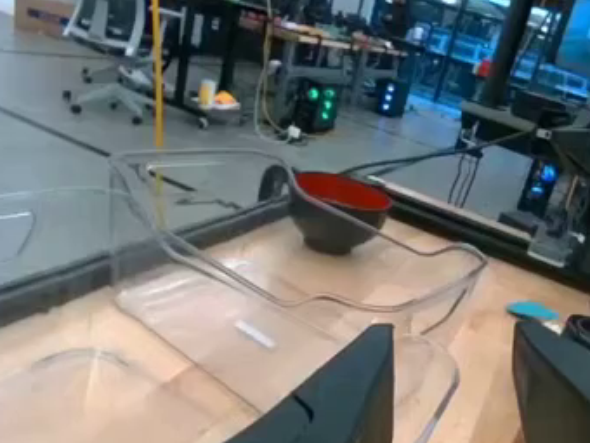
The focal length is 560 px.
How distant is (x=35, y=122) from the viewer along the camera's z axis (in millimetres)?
3644

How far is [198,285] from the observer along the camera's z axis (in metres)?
0.495

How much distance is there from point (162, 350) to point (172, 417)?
0.226 feet

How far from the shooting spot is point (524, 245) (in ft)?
2.440

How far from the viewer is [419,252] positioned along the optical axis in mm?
666

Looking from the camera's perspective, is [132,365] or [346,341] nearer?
[132,365]

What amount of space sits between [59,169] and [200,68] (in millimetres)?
1981

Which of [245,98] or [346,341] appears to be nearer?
[346,341]

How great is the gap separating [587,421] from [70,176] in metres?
3.135

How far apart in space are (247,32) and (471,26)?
1949 mm

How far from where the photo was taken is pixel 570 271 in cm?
67.8

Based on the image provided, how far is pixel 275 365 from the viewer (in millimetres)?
406

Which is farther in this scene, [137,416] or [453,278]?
[453,278]

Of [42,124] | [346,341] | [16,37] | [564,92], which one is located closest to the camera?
[346,341]

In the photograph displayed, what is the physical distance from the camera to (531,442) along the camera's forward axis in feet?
0.288

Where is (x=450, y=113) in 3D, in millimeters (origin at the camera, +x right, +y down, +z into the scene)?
(1453, -1009, 5132)

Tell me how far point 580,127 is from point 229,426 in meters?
0.419

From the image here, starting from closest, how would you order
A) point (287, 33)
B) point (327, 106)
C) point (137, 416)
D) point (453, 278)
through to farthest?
point (137, 416), point (453, 278), point (287, 33), point (327, 106)

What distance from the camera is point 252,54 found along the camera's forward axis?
4765 millimetres

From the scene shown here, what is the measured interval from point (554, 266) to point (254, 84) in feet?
14.222

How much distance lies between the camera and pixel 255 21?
4.615 m

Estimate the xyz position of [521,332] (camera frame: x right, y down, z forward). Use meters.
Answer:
(0.041, 0.020, 0.095)

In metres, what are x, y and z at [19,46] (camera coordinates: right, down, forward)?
(-2.352, -1.524, 5.445)
